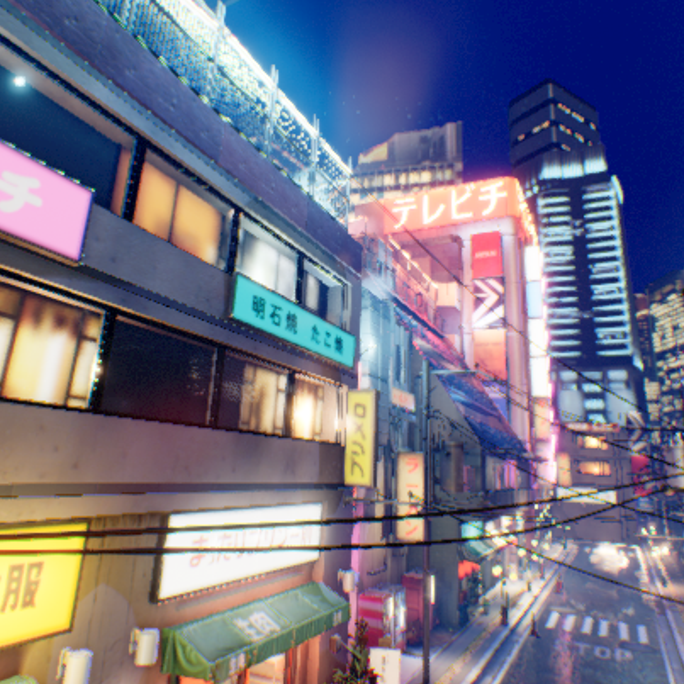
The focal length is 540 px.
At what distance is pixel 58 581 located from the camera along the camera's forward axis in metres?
7.42

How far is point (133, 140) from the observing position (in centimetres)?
902

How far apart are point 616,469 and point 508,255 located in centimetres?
3165

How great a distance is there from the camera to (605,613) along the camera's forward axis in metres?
28.9

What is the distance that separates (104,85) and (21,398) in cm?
481

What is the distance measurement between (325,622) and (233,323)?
21.9 ft

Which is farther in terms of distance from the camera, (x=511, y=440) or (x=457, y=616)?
(x=511, y=440)

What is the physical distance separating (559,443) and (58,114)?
2686 inches

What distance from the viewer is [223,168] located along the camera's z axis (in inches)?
422

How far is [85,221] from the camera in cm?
754

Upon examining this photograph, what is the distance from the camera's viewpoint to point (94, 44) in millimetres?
7854

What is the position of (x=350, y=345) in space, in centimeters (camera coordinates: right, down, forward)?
(23, 4, 1558)

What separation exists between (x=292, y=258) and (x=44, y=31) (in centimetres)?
789

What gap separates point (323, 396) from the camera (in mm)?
15437

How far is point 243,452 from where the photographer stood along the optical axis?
10962mm

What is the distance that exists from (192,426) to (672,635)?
83.1ft

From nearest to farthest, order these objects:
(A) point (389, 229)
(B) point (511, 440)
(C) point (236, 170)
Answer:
1. (C) point (236, 170)
2. (B) point (511, 440)
3. (A) point (389, 229)

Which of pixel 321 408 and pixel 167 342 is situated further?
pixel 321 408

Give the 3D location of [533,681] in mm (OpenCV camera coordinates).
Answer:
(6275, 11035, 18984)

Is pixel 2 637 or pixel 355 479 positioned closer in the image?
pixel 2 637

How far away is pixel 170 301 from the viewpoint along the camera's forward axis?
923cm

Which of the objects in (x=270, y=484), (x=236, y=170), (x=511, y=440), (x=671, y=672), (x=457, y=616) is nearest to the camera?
(x=236, y=170)

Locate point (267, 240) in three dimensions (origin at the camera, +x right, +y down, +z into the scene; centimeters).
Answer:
(-184, -253, 1306)
